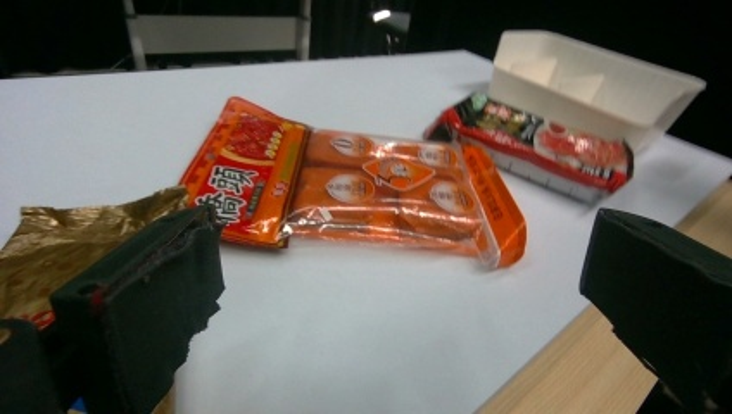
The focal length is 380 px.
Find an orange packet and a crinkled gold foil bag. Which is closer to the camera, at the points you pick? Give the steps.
Orange packet: at (240, 176), depth ≈ 29.6 cm
Crinkled gold foil bag: at (64, 237), depth ≈ 20.5 cm
Comparison: 20.5 < 29.6
Answer: crinkled gold foil bag
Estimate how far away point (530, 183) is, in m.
0.384
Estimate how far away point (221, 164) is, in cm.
30.2
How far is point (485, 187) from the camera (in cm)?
32.3
